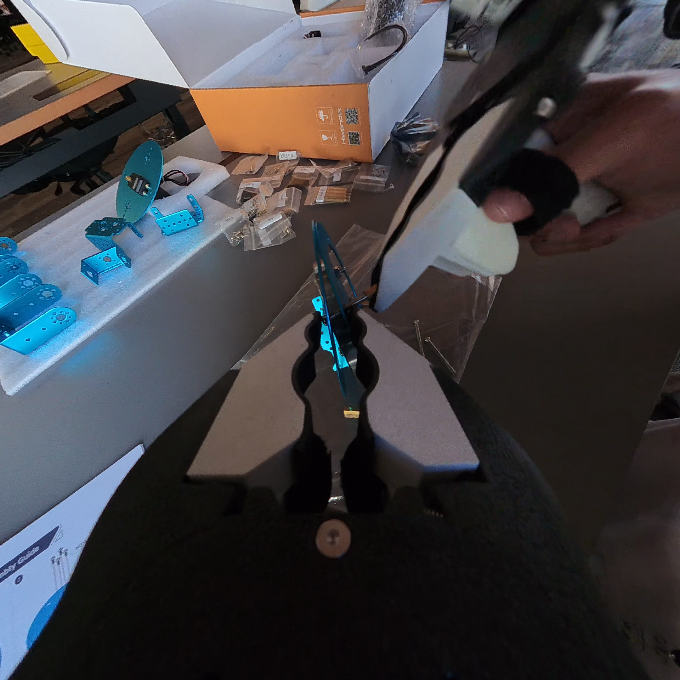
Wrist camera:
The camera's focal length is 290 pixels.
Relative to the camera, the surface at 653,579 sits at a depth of 0.158 m.
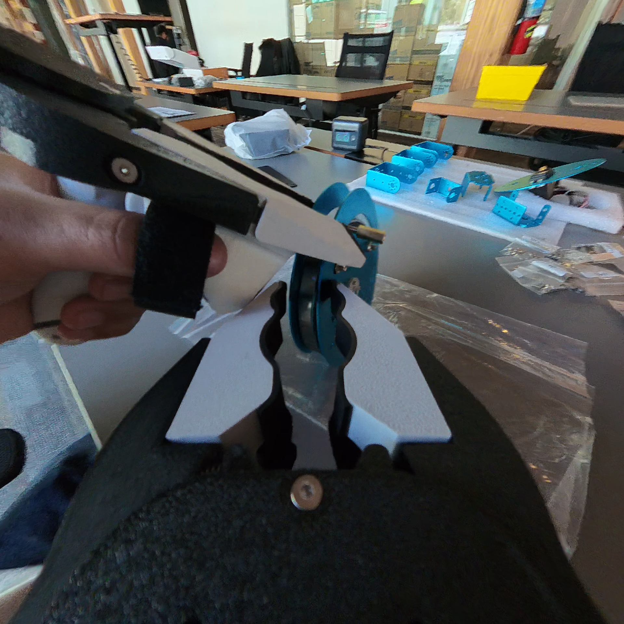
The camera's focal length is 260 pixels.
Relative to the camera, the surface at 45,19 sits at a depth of 4.280 m.
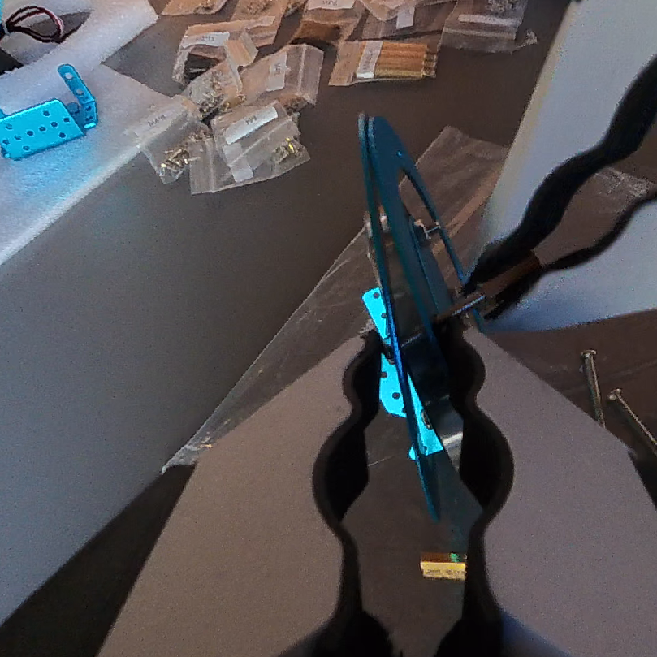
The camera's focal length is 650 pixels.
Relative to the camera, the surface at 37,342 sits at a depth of 0.329 m.
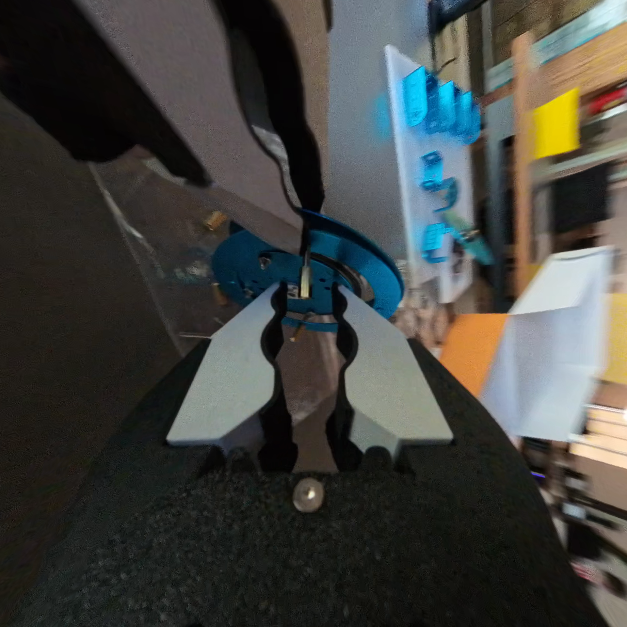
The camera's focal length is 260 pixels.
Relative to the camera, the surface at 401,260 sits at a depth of 0.371 m.
